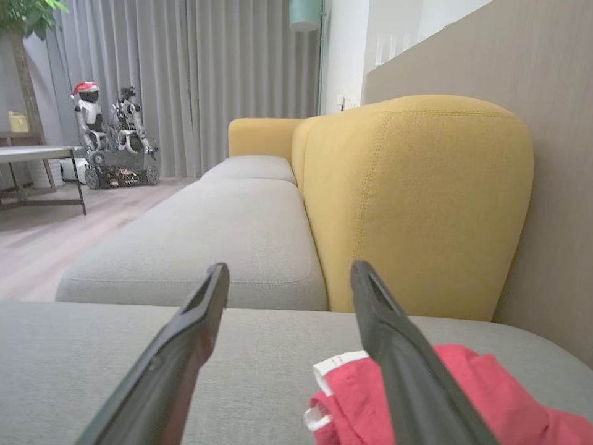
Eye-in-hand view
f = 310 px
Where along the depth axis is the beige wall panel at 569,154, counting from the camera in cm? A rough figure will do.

47 cm.

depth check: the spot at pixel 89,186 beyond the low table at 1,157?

Yes.

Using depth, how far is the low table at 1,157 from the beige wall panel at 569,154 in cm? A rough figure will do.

242 cm.

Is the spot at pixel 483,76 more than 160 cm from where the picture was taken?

No.

